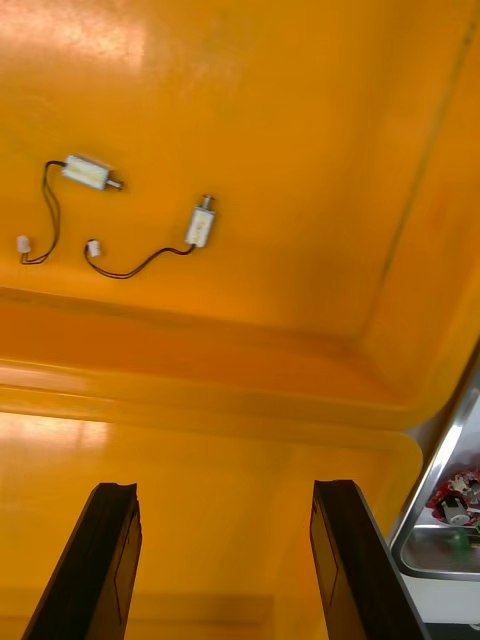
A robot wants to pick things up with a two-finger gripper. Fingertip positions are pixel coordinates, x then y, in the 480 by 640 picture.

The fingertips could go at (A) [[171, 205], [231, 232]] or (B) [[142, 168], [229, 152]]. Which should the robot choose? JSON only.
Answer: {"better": "A", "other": "misses"}

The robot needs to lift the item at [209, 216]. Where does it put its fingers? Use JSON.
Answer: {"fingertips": [[173, 209], [229, 229]]}

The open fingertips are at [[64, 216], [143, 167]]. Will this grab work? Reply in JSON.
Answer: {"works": false, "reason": "slips"}

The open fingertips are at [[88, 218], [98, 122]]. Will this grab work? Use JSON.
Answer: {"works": true}

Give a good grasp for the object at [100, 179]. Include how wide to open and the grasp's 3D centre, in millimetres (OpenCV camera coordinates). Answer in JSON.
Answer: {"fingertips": [[84, 204], [105, 141]], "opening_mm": 34, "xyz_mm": [-70, -71, 203]}

